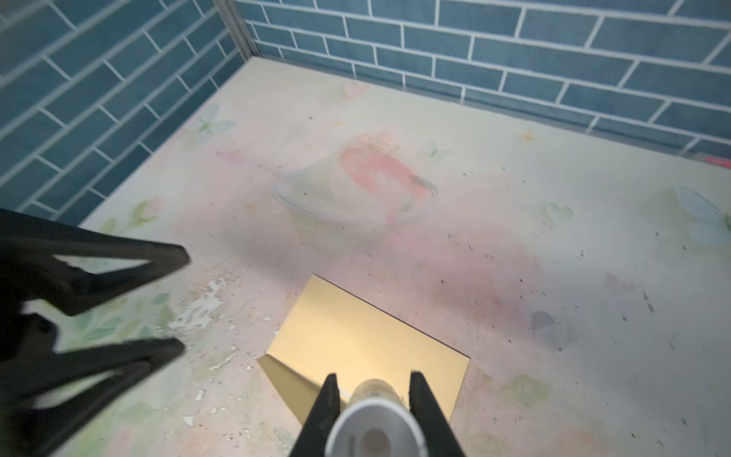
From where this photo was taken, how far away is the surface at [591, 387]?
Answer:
Along the camera's viewing axis, the surface at [591, 387] is 26.6 cm out.
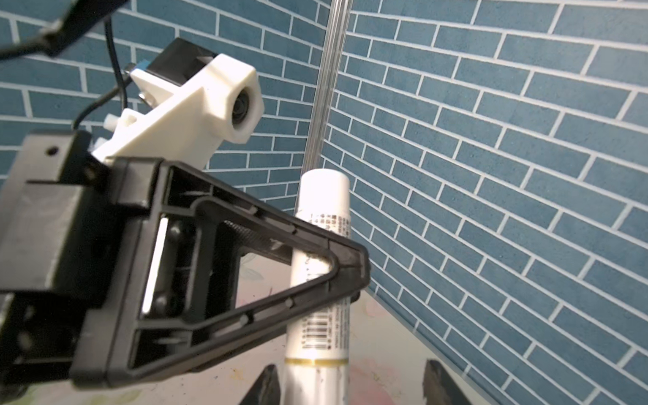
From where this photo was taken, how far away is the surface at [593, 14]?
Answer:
Along the camera's viewing axis, the surface at [593, 14] is 36.4 cm out.
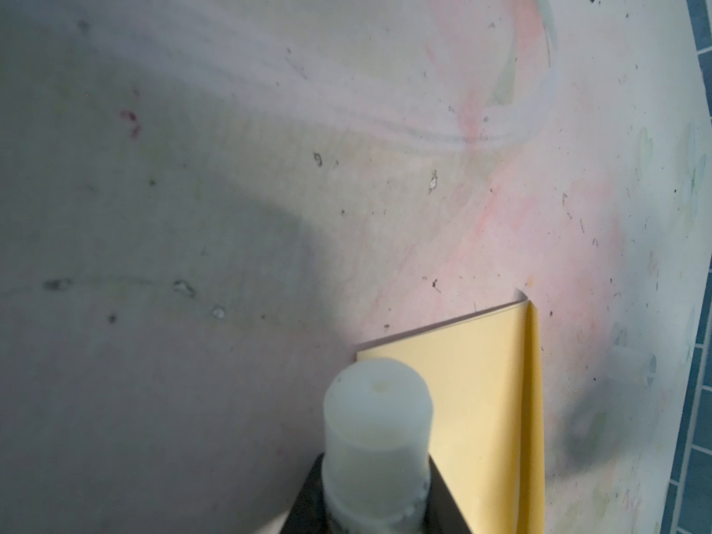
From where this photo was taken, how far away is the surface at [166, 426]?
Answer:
Along the camera's viewing axis, the surface at [166, 426] is 7.2 cm out.
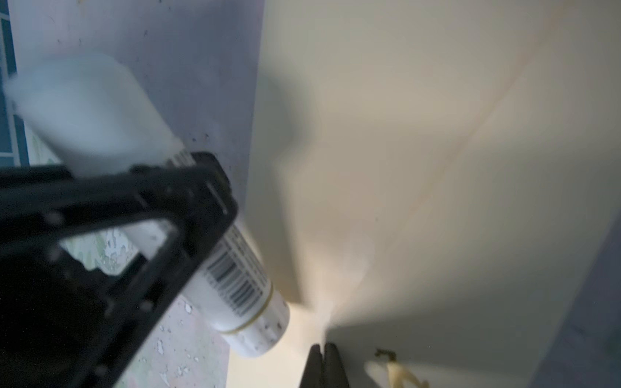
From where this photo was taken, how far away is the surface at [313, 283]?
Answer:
Along the camera's viewing axis, the surface at [313, 283] is 9.6 cm out.
